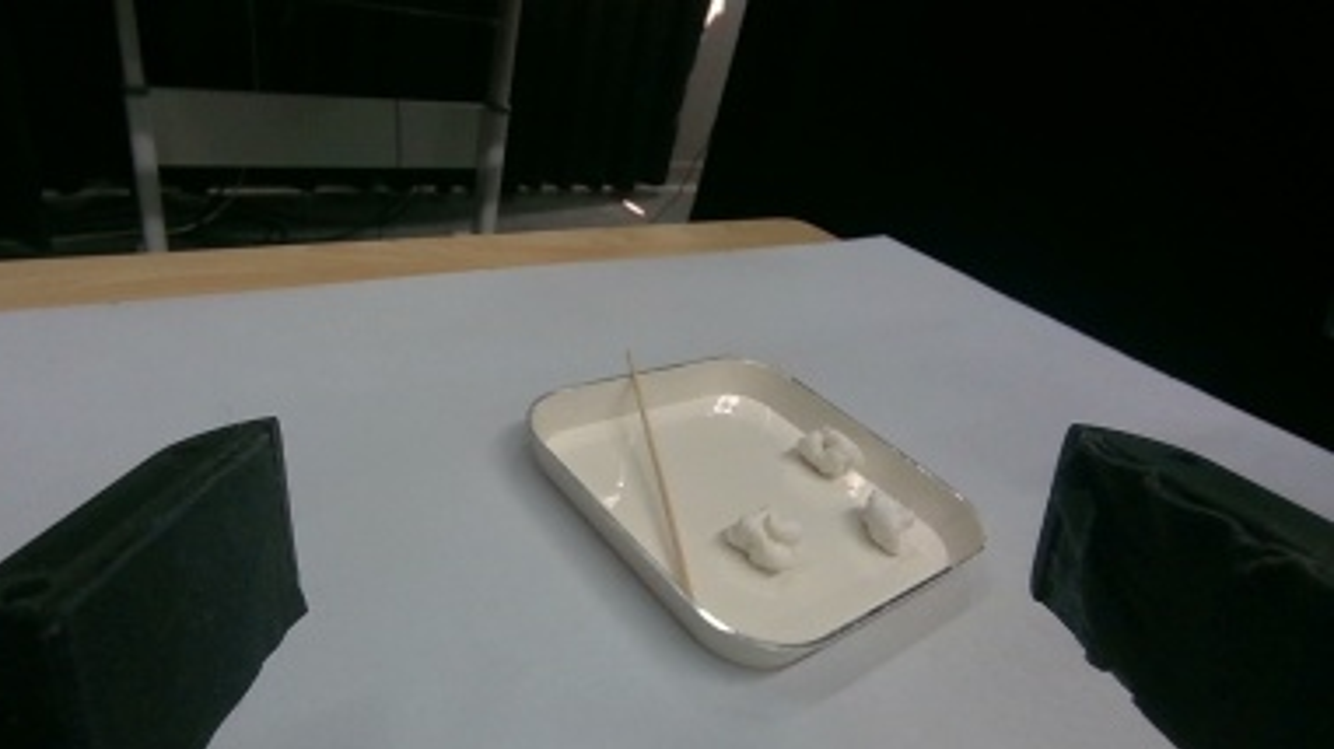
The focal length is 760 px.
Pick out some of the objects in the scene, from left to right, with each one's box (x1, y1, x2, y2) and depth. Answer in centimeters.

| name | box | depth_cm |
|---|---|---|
| white enamel tray | [529, 360, 984, 668] | 35.4 |
| white cotton ball | [725, 511, 802, 574] | 28.6 |
| white cotton ball | [798, 427, 865, 476] | 34.7 |
| white cotton ball | [861, 486, 914, 556] | 30.8 |

